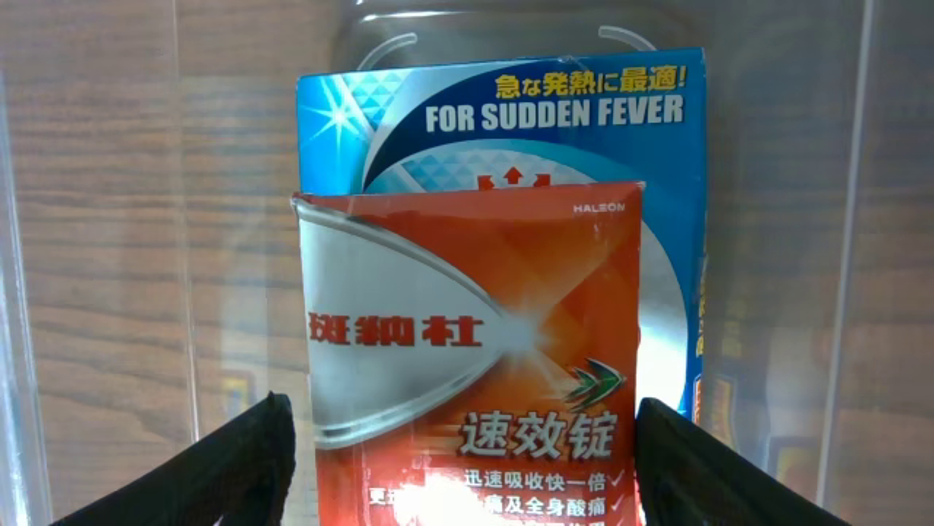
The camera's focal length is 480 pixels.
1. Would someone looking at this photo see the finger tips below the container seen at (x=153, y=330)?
Yes.
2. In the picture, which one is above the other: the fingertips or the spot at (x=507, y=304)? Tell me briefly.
In the picture, the spot at (x=507, y=304) is above the fingertips.
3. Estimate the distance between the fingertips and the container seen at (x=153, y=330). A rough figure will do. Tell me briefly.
Approximately 139 mm.
